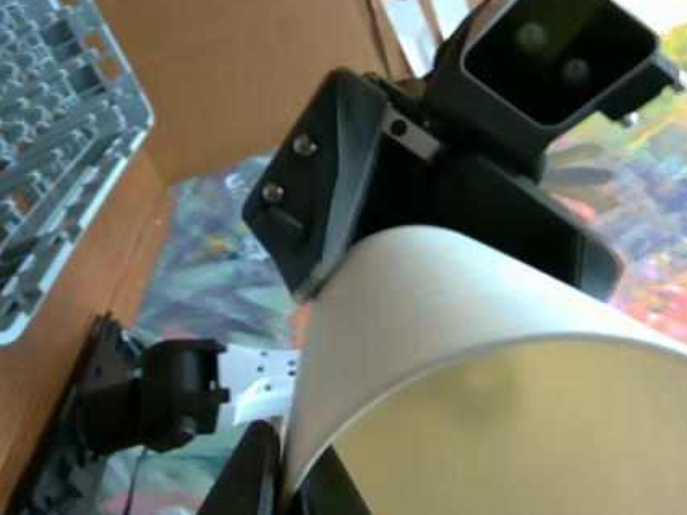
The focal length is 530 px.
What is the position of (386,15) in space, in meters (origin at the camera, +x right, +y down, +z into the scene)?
(0.063, -0.369, 0.811)

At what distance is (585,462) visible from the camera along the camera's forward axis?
13.3cm

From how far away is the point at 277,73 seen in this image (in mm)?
838

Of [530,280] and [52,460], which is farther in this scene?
[52,460]

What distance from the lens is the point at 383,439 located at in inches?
5.85

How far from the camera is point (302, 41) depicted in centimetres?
81.7

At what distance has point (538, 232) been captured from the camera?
0.20 m

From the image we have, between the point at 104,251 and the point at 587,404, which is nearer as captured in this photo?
the point at 587,404

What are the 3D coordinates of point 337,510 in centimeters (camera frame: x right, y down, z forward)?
(-0.1, 3.0, 6.2)

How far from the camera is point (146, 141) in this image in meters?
0.88

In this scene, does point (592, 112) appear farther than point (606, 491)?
Yes

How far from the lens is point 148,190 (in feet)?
2.77

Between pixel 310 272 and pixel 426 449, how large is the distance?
6.0 cm

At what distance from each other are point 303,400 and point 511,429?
0.238 ft

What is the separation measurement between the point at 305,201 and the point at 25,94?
54.6 cm

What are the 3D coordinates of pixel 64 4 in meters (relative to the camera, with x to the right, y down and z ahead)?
(-0.361, -0.328, 0.641)

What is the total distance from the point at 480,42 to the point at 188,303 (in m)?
0.98

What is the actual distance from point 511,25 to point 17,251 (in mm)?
453

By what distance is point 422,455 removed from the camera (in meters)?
0.15

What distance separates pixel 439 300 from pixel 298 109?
81.4 cm

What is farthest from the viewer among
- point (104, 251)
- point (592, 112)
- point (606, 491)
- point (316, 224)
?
point (104, 251)

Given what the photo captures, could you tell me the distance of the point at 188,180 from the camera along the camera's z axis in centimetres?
92.0

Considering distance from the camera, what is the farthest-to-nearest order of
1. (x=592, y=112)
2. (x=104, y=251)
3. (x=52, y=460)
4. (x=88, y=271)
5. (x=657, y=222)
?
1. (x=657, y=222)
2. (x=104, y=251)
3. (x=88, y=271)
4. (x=52, y=460)
5. (x=592, y=112)
